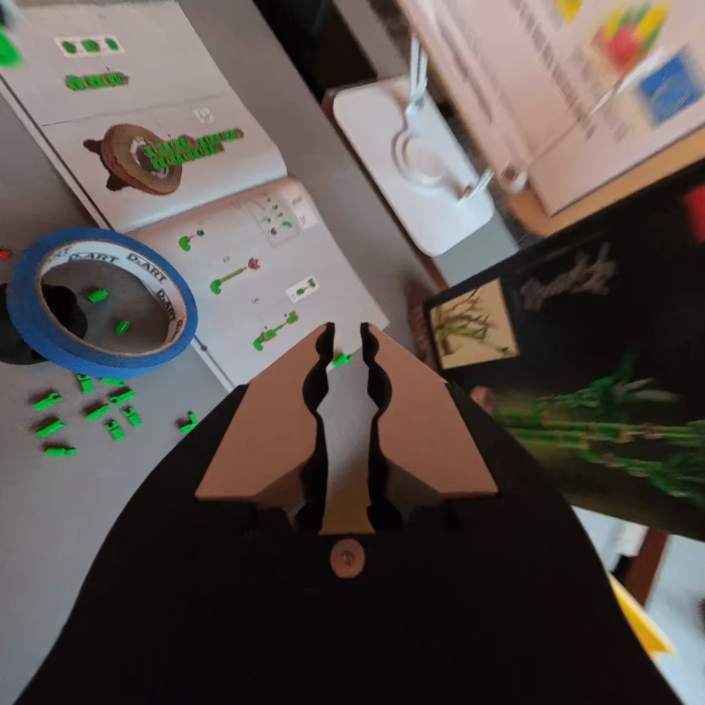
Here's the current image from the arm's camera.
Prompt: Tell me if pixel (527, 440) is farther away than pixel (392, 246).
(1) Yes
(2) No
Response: (2) No

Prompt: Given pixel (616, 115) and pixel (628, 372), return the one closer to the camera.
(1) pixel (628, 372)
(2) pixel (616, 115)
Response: (1) pixel (628, 372)

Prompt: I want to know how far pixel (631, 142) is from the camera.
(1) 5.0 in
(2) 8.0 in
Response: (2) 8.0 in

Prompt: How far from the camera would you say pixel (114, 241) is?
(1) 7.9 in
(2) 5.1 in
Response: (1) 7.9 in

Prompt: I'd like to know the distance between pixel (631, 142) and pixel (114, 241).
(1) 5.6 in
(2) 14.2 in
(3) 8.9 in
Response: (2) 14.2 in

